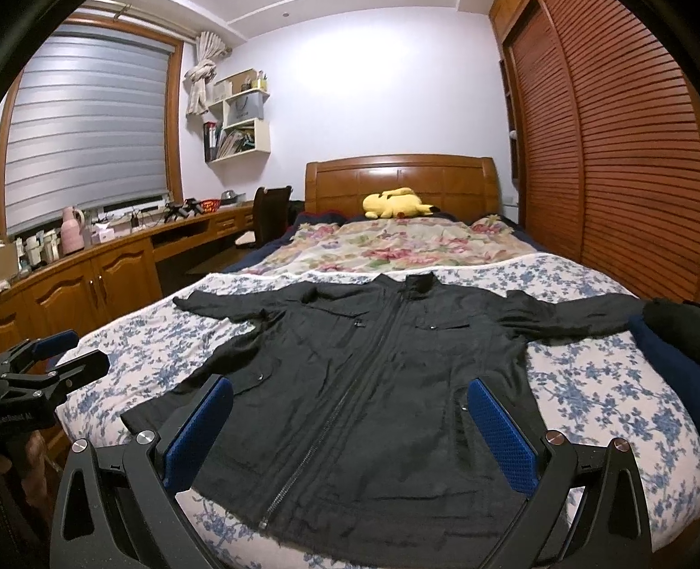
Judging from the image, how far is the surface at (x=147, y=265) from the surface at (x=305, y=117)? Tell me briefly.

Best guess: 62.7 inches.

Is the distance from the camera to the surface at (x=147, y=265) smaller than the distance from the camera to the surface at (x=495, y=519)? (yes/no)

no

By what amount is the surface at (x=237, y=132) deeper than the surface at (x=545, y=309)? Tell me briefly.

54.9 inches.

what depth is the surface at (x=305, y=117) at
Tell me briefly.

Close to 75.5 inches.

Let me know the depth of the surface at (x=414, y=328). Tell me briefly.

About 20.6 inches from the camera.

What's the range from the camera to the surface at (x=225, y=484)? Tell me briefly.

About 7.9 inches from the camera.

